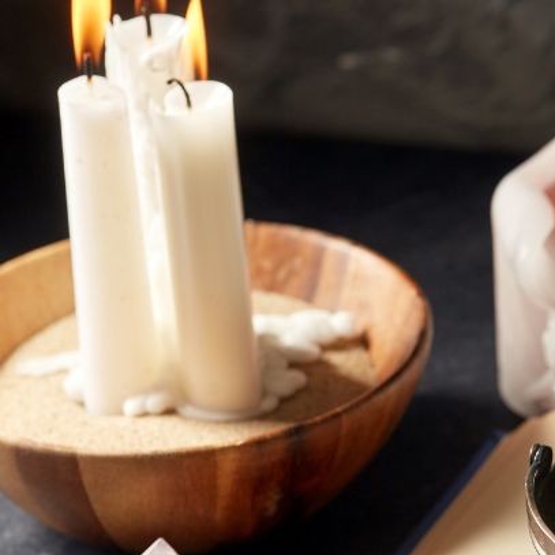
### How long would the tall white candle @ (145, 92) be if I held it up to a ruler?
A) 10.9 centimetres B) 5.2 centimetres
A

